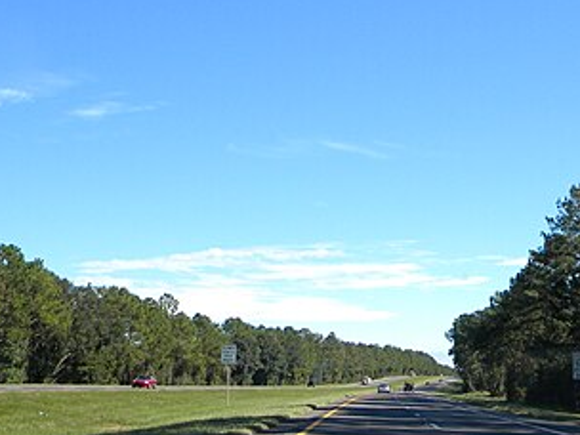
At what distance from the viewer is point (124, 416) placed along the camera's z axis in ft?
124

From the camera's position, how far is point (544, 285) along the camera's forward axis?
7148 centimetres

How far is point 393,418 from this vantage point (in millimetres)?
32600

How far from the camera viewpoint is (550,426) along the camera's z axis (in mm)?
27998

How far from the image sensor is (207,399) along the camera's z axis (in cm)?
6161

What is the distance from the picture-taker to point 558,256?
68.7 meters

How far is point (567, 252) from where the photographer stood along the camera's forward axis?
2695 inches

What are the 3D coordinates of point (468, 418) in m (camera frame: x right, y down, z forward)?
(7.46, 8.42, 33.81)

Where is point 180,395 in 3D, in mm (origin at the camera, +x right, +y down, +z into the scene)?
(-8811, 14643, 69519)

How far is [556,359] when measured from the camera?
7107 centimetres

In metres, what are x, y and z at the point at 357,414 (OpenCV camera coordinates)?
(2.96, 8.50, 35.45)

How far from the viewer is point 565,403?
67.5m
